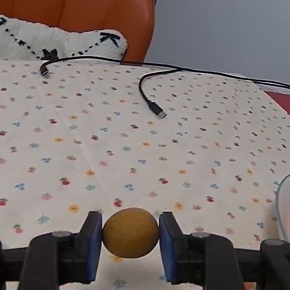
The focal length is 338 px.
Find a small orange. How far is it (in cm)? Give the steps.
Location: (130, 233)
Opposite edges: (130, 208), (130, 258)
Size in pixels = 258 - 208 = 50 px
Physical size: about 2.3 cm
Depth = focal length * physical size / size in pixels = 338 * 2.3 / 50 = 15.5 cm
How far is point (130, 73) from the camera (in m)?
0.487
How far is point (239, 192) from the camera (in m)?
0.315
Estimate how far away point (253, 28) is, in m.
1.180
